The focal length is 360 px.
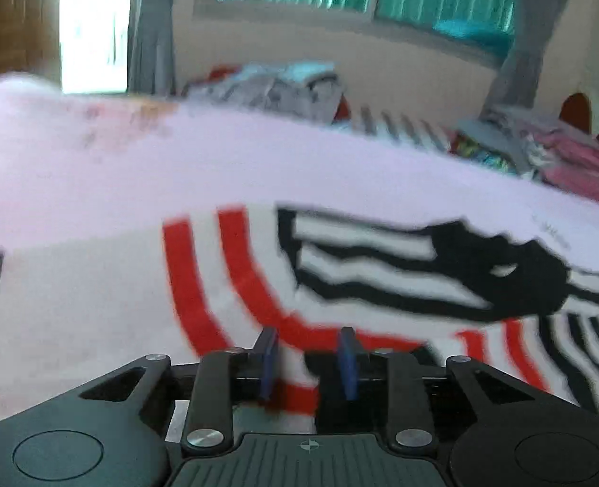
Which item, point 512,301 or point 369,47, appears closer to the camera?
point 512,301

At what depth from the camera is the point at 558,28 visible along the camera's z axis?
1.233 meters

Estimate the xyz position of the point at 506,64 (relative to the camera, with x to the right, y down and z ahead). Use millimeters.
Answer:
(1047, -920, 1419)

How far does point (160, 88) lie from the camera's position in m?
1.597

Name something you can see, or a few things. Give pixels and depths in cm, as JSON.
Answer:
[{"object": "pink floral bedspread", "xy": [168, 168], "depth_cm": 31.0}, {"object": "small white garment", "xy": [358, 283], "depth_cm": 22.7}]

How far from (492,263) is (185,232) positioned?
0.243m

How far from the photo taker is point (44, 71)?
1.667m

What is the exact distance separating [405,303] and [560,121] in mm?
1252

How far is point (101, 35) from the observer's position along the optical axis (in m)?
2.774

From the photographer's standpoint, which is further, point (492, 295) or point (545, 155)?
point (545, 155)

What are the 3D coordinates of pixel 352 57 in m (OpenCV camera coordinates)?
(0.250, -0.899, 1.536)

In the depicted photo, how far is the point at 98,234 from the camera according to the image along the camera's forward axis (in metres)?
0.225

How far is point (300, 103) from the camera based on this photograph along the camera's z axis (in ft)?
4.007

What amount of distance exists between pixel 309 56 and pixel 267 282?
1627 millimetres

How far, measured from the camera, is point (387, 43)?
148.3 centimetres

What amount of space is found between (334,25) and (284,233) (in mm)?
1613

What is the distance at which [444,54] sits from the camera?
1476 millimetres

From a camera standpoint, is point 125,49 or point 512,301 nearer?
point 512,301
